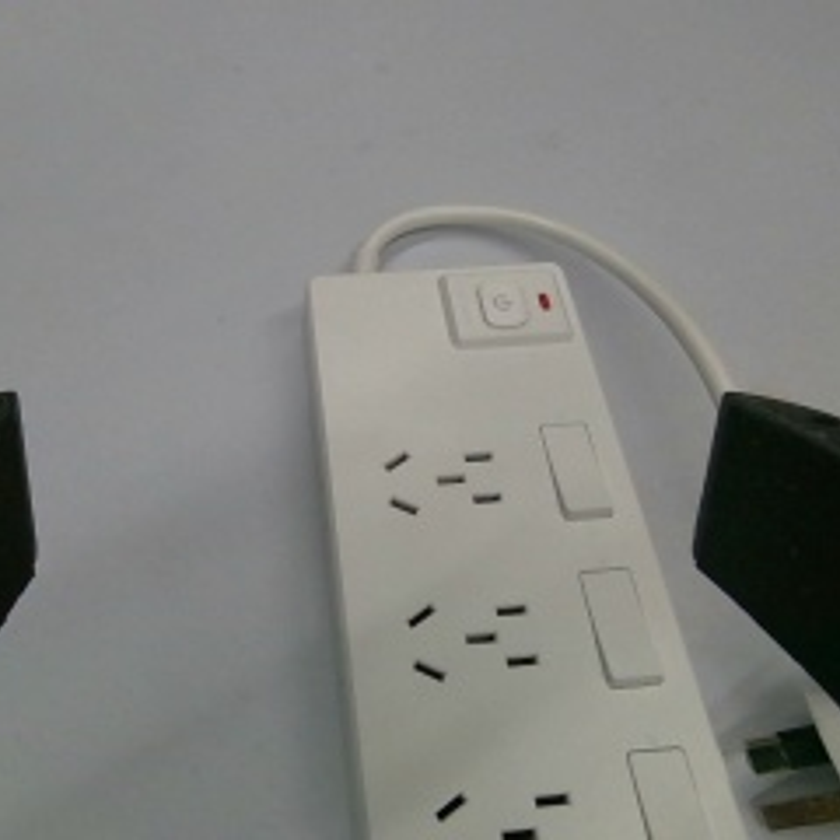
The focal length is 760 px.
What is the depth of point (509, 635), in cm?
19.1
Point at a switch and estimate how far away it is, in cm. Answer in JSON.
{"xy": [621, 631], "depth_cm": 18.9}
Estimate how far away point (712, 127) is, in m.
0.320
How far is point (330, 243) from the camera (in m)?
0.288
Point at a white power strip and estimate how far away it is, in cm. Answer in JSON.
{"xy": [533, 733], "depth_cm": 17.9}
